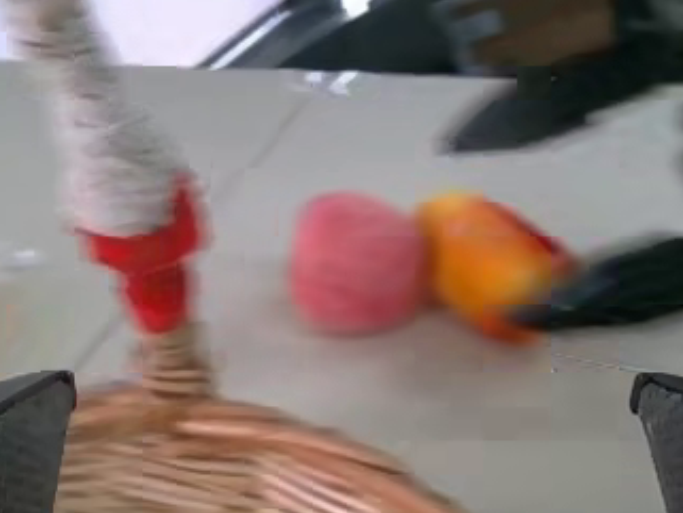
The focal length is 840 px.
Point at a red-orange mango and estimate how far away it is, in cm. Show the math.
Position in the image: (494, 256)
Opposite edges: (452, 312), (509, 210)
Size in pixels = sqrt((509 - 452)^2 + (312 - 210)^2) = 117 px
Actual size ≈ 5.0 cm
Distance from the camera = focal length * actual size / size in pixels = 840 * 5.0 / 117 = 35.9 cm
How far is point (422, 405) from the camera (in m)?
0.34
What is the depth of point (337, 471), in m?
0.19
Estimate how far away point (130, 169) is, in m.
0.15
